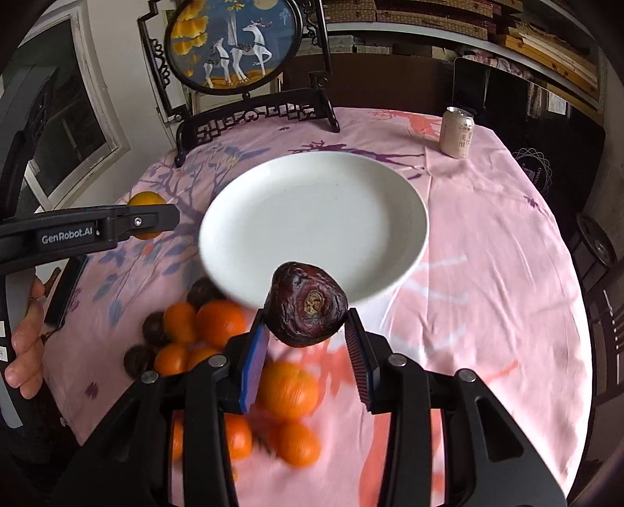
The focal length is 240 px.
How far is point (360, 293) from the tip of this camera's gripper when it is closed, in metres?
0.081

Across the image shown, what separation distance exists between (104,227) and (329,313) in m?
0.115

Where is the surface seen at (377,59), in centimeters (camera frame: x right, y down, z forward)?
(31.1, -88.2, 78.4)

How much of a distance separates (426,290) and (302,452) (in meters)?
0.176

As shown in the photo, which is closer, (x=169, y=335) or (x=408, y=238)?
(x=169, y=335)

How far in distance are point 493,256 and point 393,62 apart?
1036 millimetres

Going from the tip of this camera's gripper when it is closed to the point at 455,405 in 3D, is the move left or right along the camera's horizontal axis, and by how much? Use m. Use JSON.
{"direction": "right", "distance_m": 0.047}

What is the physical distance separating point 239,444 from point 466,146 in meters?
0.521

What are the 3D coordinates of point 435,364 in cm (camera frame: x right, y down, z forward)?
(10.5, 9.1, 16.4)

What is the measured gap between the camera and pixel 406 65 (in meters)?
0.753

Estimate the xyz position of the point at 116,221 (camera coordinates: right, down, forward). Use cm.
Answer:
(-9.4, -1.6, 8.8)

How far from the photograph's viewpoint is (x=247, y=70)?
40.3 centimetres

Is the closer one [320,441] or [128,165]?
[320,441]

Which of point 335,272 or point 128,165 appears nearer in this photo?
point 335,272

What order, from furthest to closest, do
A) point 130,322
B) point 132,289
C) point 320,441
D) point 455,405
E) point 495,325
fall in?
point 132,289
point 130,322
point 495,325
point 320,441
point 455,405

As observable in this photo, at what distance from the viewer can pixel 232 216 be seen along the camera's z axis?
0.294 m

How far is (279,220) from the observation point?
0.952 feet

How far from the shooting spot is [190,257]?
0.913ft

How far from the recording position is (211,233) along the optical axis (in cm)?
25.8

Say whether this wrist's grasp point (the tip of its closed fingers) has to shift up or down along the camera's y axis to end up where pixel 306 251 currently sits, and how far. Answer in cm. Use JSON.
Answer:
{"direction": "up", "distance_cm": 4.0}

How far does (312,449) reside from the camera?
0.117m

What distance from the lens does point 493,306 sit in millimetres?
182

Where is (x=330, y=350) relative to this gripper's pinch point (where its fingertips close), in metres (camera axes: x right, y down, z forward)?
(0.017, 0.044, 0.060)

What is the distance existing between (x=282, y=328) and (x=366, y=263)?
0.143 meters

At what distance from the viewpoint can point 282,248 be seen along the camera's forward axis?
26.2 centimetres

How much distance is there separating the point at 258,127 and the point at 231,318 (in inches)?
20.42

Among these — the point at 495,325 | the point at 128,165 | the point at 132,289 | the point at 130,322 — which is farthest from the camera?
the point at 128,165
